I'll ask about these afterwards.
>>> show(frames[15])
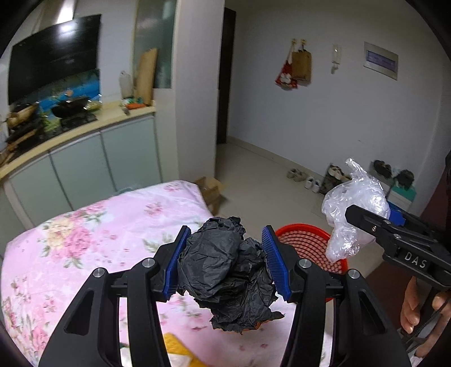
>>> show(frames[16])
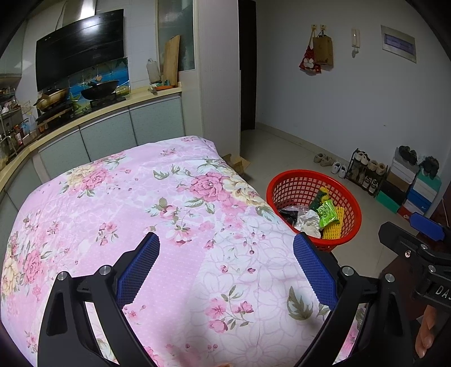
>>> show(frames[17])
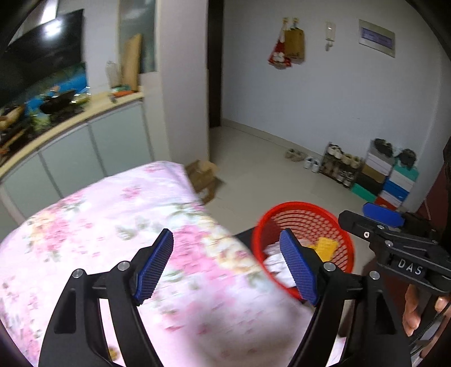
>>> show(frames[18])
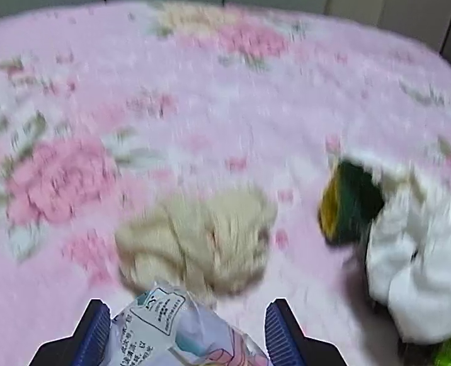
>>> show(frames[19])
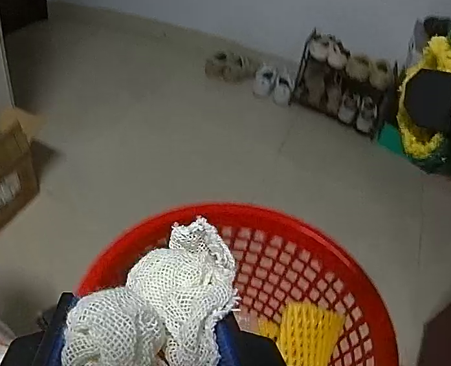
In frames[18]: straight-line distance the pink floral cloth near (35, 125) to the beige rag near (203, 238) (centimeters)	18.4
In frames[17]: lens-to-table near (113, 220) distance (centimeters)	27.5
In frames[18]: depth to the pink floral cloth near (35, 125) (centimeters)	27.4
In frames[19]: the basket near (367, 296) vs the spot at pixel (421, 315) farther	spot at pixel (421, 315)
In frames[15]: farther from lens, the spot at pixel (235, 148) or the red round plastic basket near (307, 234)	spot at pixel (235, 148)
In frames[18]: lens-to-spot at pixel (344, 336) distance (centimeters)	18.4
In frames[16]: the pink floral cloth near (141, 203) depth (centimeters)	28.5
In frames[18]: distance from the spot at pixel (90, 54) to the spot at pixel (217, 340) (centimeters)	34.0
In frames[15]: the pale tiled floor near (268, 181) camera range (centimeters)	177.7
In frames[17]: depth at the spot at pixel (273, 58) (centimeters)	140.1
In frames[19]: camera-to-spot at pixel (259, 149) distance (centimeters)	143.9
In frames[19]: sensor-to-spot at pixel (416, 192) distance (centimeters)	146.5
